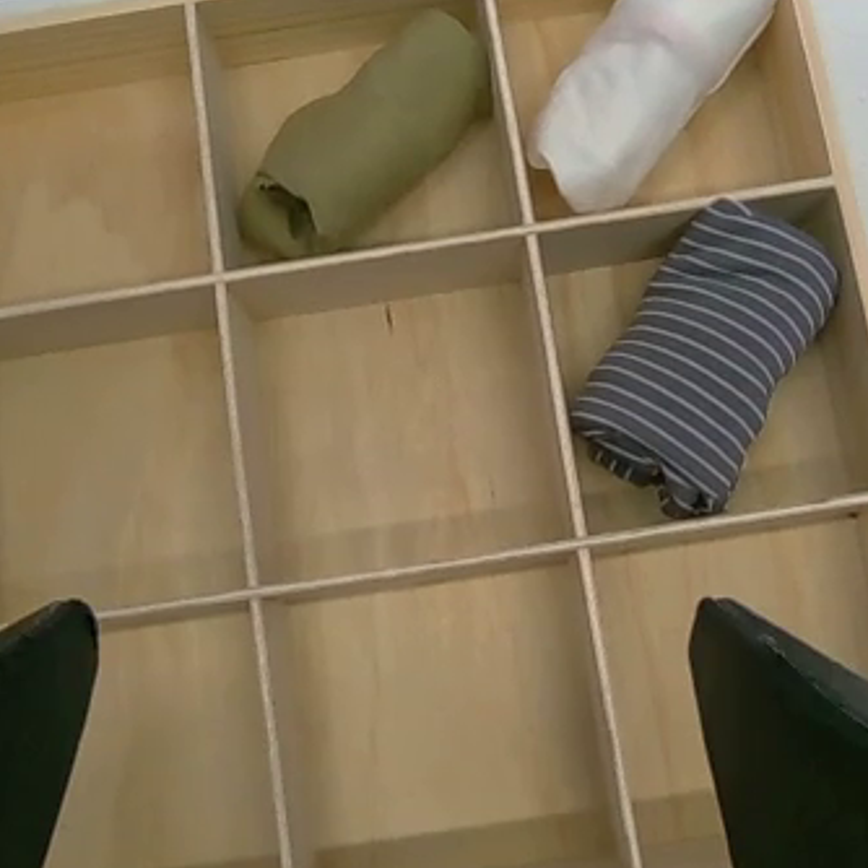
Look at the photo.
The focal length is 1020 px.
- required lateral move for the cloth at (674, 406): right
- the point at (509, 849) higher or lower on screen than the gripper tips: lower
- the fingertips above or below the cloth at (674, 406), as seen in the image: below
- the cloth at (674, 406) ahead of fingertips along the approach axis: 0.152 m
